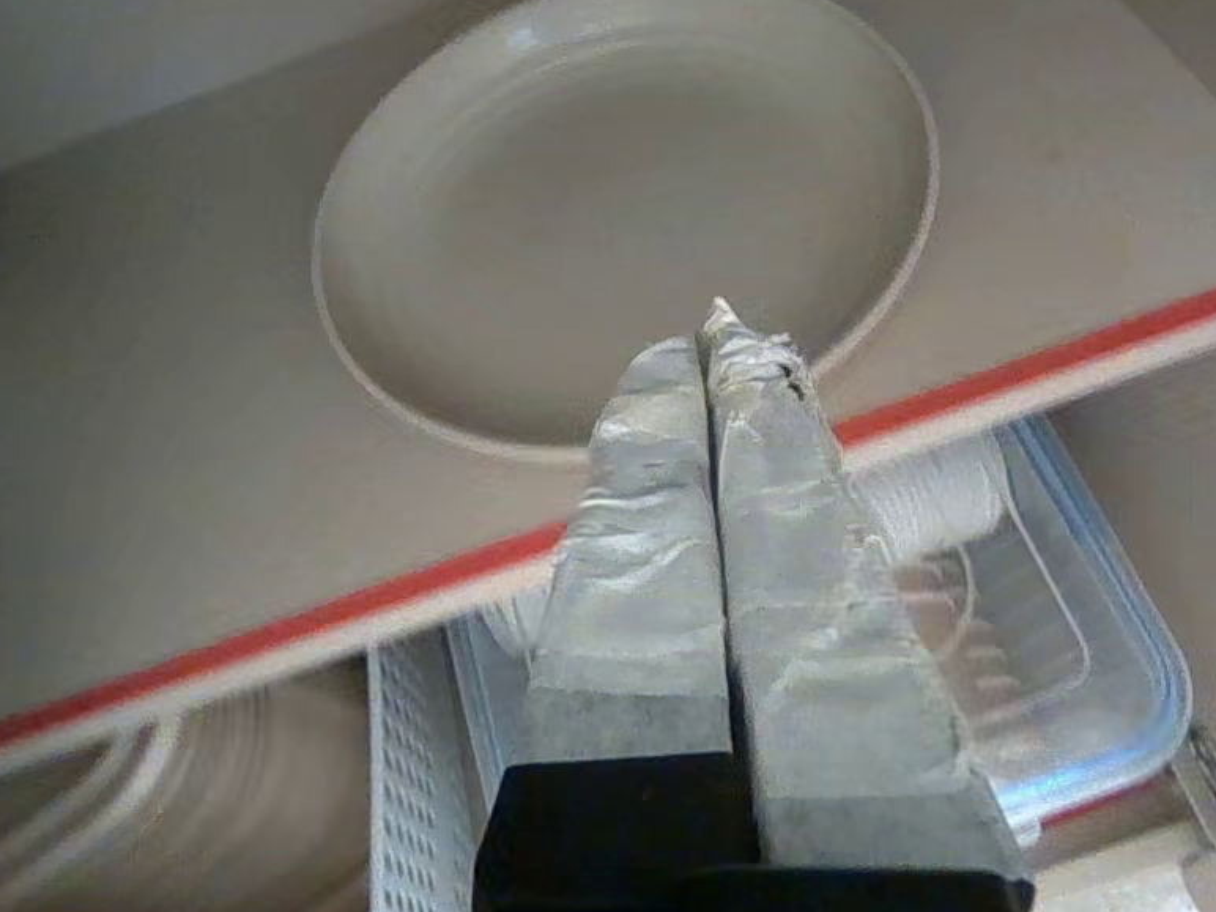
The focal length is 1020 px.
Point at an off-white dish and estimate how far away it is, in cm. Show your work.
Position in the image: (656, 152)
Edges: (322, 314), (922, 95)
Apparent span = sqrt((922 - 322)^2 + (314 - 95)^2) = 639 px
Real span ≈ 20.3 cm
Depth = focal length * real span / apparent span = 1020 * 20.3 / 639 = 32.4 cm
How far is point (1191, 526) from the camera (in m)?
0.417
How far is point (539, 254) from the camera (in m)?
0.345
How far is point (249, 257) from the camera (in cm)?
37.8
